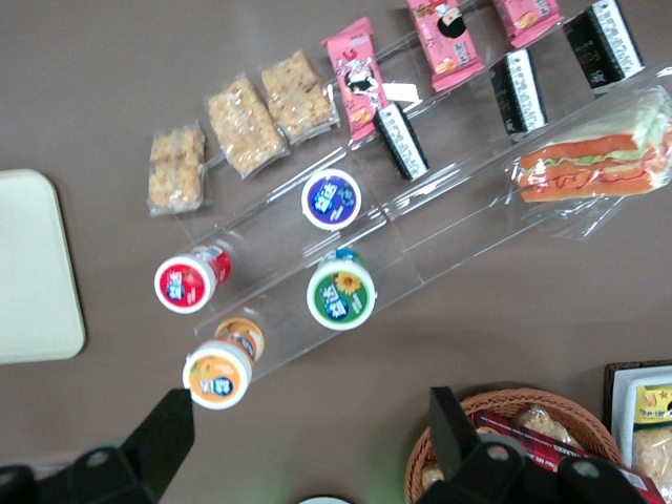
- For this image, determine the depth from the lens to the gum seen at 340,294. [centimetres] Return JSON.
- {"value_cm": 32.1}
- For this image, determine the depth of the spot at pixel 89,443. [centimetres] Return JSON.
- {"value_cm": 61.3}
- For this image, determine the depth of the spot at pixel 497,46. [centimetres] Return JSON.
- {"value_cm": 49.7}
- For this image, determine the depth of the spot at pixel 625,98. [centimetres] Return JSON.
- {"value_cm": 35.1}
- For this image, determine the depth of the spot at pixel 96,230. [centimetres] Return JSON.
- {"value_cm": 55.4}
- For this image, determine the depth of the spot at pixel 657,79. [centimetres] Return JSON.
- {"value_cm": 38.5}
